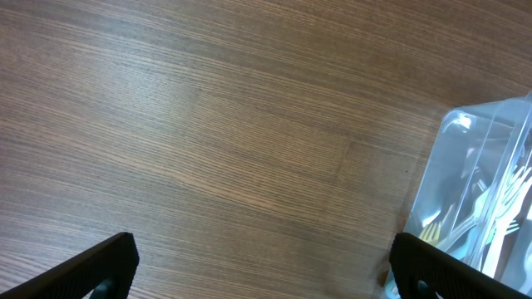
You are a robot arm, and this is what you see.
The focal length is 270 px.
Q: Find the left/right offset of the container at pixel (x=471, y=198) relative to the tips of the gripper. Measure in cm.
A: right 23.2 cm
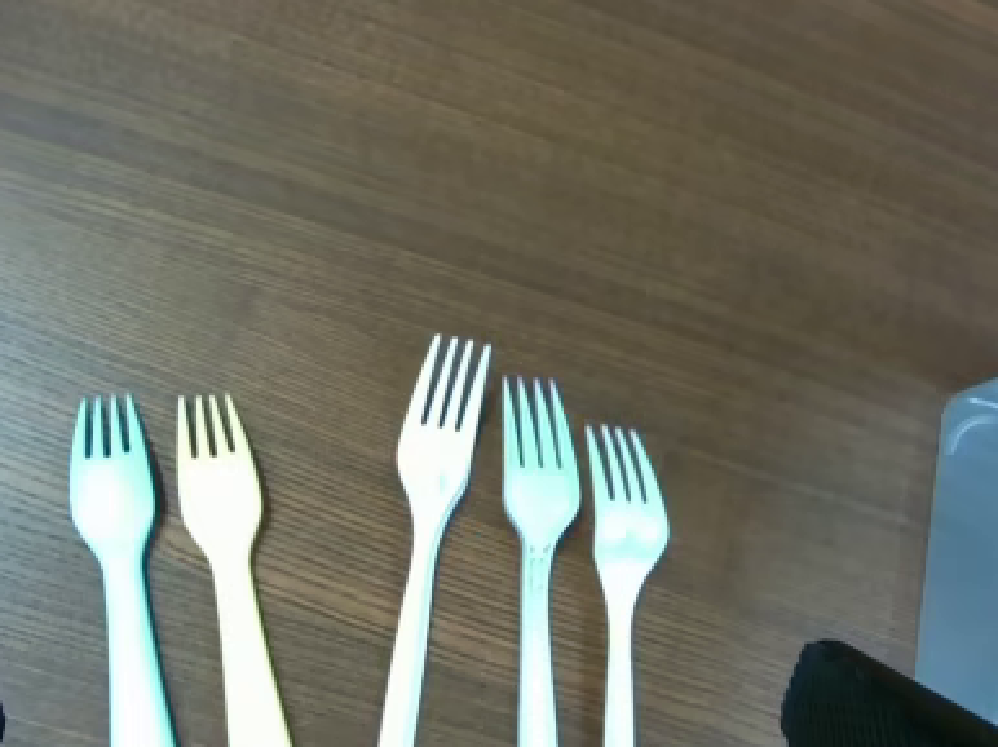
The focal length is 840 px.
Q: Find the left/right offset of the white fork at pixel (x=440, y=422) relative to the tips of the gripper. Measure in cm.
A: right 1.5 cm
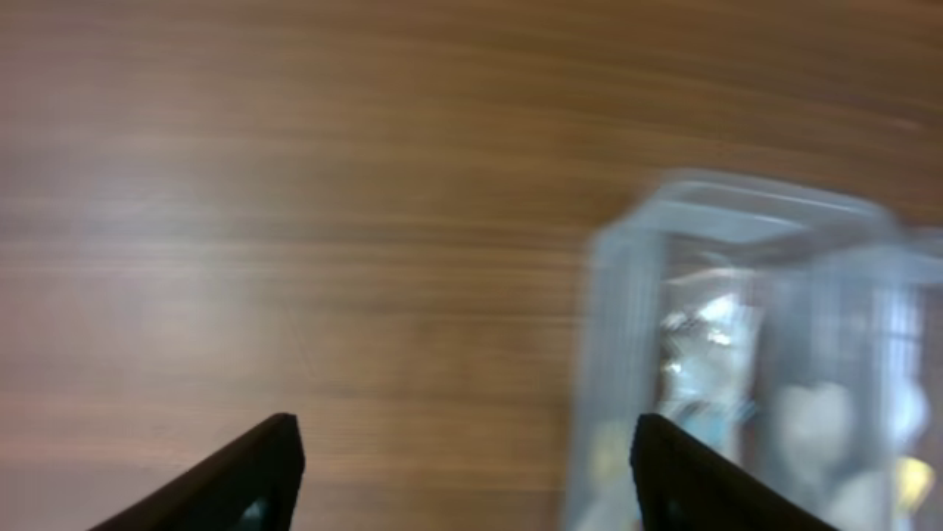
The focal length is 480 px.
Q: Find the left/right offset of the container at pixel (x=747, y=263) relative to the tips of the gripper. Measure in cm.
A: right 19.3 cm
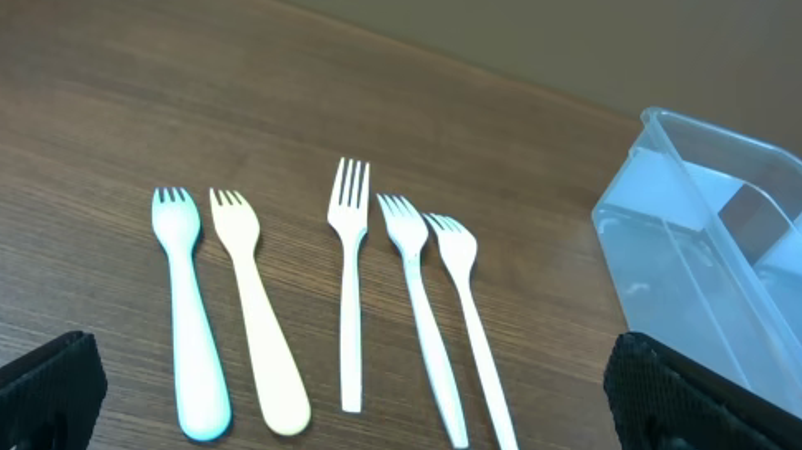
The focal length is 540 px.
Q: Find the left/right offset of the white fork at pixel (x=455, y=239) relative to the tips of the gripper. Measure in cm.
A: right 6.3 cm
